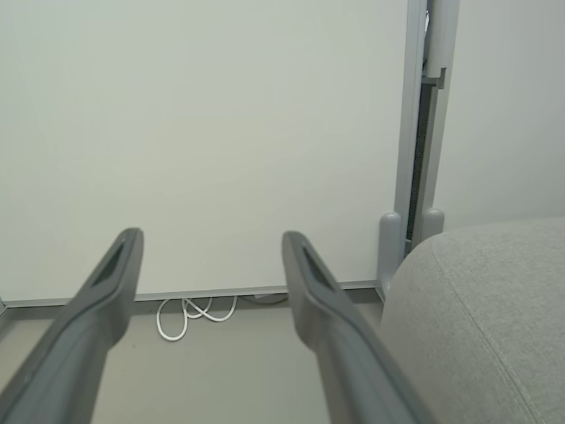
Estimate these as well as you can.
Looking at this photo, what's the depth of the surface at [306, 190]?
70.9 centimetres
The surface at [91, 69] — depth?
57.8 centimetres
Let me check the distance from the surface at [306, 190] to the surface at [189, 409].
46.7 centimetres
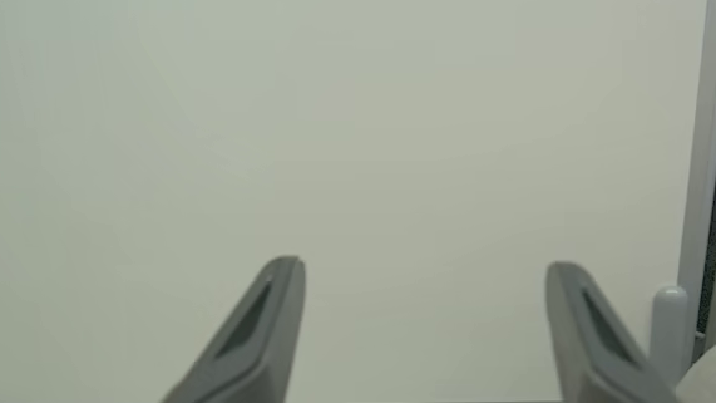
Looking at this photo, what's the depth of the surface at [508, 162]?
65.4 centimetres
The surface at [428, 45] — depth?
62.9 centimetres
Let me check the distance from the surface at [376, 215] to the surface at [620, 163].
27.3 centimetres
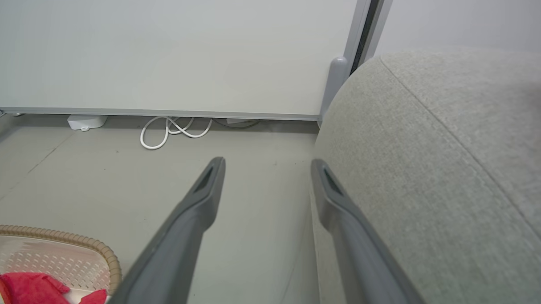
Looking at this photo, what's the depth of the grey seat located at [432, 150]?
13.1 centimetres
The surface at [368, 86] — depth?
22.5 centimetres
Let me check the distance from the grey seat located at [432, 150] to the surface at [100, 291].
45.1 centimetres
